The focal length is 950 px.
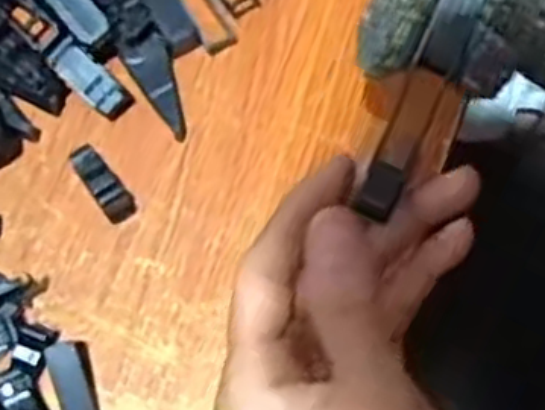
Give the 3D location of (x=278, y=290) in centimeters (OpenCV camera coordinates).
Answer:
(0.2, 2.4, 26.7)

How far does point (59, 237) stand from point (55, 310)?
2.7 cm

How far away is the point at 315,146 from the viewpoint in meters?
0.347

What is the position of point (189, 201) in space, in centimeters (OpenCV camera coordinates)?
(-3.0, -0.1, 34.2)

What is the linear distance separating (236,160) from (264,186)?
1.4 centimetres

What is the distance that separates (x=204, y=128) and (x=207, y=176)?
18 mm

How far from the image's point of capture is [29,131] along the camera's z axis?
1.133ft

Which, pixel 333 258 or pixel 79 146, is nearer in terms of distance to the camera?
pixel 333 258

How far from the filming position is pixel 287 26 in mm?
363

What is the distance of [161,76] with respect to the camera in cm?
34.6

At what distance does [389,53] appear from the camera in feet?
0.901

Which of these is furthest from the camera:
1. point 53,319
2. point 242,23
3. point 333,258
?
point 242,23

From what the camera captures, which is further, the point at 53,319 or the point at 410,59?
the point at 53,319

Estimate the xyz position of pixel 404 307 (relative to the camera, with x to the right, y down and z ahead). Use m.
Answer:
(0.040, 0.031, 0.282)

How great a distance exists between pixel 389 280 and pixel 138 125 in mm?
120

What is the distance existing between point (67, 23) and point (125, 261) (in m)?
0.085

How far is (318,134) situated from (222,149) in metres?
0.035

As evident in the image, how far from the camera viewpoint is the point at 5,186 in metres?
0.345

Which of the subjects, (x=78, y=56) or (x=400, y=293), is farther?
(x=78, y=56)

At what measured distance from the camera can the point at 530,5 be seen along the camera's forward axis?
0.266m

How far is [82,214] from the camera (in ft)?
1.119

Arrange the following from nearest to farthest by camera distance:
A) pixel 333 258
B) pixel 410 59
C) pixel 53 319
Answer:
pixel 333 258
pixel 410 59
pixel 53 319

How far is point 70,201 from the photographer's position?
0.343 metres
